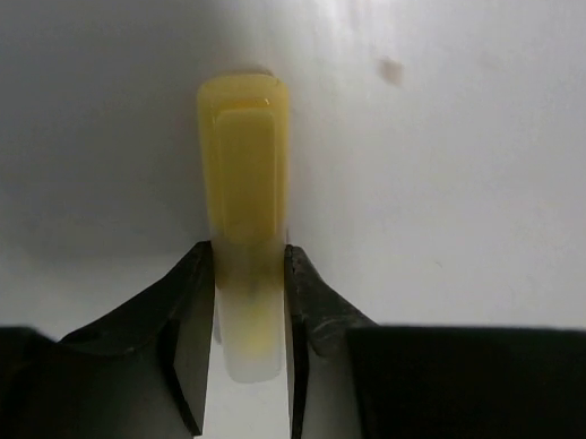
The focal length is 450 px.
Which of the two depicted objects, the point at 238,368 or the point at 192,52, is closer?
the point at 192,52

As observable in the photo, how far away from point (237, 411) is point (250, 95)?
6.66 inches

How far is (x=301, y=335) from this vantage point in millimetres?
78

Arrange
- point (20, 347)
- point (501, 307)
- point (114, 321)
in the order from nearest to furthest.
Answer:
1. point (20, 347)
2. point (114, 321)
3. point (501, 307)

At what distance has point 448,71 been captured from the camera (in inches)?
5.13

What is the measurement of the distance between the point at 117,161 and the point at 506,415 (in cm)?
12.1

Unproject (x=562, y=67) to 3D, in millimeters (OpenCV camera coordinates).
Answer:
(81, -46, 137)

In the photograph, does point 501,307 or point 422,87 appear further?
point 501,307

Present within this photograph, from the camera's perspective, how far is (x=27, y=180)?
0.13 metres

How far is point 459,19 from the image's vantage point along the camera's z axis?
0.12m

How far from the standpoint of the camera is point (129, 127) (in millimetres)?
122

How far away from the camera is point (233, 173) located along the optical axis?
124mm

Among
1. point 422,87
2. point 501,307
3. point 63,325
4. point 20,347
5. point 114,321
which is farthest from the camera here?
point 501,307

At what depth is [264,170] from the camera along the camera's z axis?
0.411ft

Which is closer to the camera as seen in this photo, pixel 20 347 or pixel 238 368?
pixel 20 347

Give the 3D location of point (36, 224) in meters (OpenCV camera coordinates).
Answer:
(-0.081, 0.002, 0.136)

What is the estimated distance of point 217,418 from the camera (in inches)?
8.81

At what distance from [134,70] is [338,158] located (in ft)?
0.22

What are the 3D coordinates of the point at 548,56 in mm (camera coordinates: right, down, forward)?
(75, -48, 133)

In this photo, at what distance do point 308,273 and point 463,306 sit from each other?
0.12 meters

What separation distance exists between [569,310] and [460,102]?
0.14m

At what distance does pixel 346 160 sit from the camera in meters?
0.14

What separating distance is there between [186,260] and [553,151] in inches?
5.07
